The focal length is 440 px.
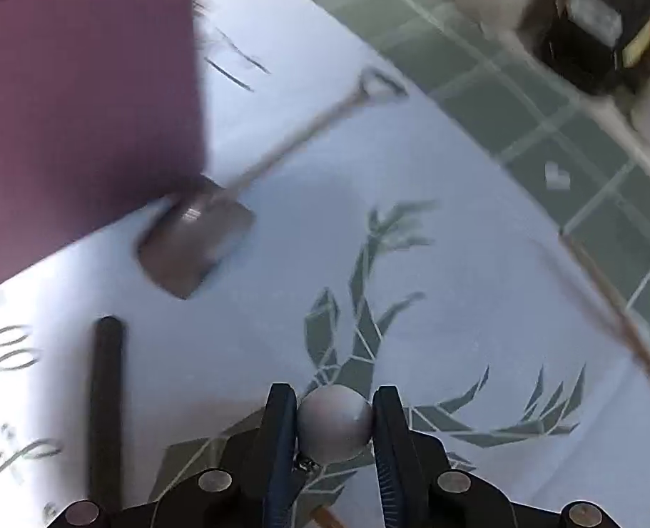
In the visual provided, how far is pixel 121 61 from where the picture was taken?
0.110 meters

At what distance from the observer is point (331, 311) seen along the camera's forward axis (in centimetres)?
15.2

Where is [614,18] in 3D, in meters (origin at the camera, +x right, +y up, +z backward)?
(0.173, 0.151, -0.191)

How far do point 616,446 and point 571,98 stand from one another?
190 mm

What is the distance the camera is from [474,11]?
23.5 cm

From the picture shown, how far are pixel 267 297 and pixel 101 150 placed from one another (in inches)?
3.05

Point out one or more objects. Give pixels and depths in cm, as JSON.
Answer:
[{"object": "bench", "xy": [472, 241], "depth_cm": 17.2}, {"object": "shovel-shaped spoon", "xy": [216, 220], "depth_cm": 16.3}]

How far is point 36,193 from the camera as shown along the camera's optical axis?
0.408ft

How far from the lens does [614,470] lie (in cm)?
12.9

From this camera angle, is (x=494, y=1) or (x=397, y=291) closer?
(x=397, y=291)

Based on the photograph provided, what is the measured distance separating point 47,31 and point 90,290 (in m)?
0.094

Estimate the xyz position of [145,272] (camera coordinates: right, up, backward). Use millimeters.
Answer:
(-66, -3, -151)

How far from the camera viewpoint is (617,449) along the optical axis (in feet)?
0.435

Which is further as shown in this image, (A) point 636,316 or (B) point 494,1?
(B) point 494,1

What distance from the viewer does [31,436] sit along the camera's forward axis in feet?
0.386

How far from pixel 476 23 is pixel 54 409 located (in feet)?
0.964

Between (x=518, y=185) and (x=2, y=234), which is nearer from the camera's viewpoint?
(x=2, y=234)

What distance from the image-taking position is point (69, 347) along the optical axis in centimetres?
13.5
